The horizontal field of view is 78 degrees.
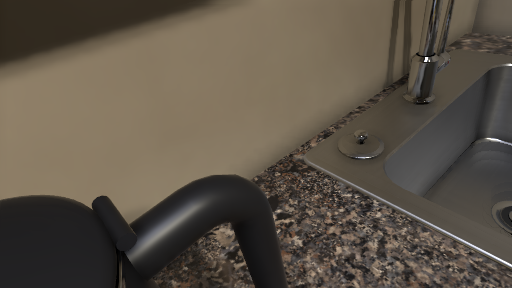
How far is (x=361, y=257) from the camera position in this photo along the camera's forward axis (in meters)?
0.332

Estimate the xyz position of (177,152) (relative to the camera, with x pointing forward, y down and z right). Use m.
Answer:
(0.361, 0.010, -0.089)

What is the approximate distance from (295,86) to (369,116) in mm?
173

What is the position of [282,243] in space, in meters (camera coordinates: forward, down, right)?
(0.360, 0.113, 0.030)

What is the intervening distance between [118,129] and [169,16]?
11.8 centimetres

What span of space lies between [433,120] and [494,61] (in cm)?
27.4

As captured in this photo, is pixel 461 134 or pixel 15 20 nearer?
pixel 15 20

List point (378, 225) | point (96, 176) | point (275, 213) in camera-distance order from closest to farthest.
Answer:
point (96, 176), point (378, 225), point (275, 213)

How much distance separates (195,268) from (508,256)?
0.315 metres

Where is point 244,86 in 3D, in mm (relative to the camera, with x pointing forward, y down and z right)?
(391, -71, -14)

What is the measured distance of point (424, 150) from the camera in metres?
0.540

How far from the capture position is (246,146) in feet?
1.416

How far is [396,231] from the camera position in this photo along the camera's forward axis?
1.155 feet

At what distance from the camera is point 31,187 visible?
10.78 inches

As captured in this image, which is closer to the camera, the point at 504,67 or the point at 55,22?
the point at 55,22

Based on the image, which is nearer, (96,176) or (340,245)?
(96,176)

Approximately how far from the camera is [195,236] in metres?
0.135

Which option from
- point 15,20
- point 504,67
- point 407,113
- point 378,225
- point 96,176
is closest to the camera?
point 15,20

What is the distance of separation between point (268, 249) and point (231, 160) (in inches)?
9.87

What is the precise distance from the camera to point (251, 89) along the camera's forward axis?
0.401 m

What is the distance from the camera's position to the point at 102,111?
29.0 centimetres

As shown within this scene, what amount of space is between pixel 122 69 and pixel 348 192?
0.301m

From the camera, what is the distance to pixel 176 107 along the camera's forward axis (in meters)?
0.339
